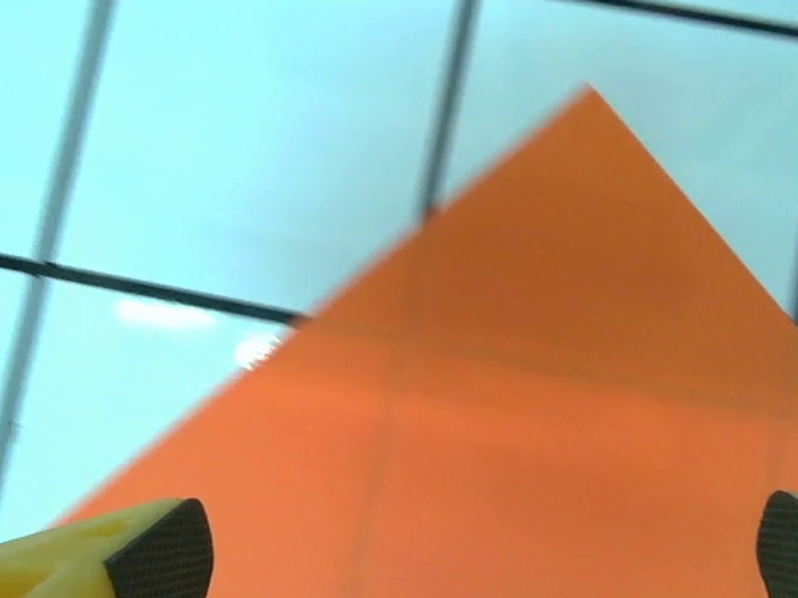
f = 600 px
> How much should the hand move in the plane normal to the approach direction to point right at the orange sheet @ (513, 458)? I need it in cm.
right 0.9 and down 3.2
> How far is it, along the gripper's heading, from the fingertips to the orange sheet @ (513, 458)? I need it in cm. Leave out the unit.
5.3
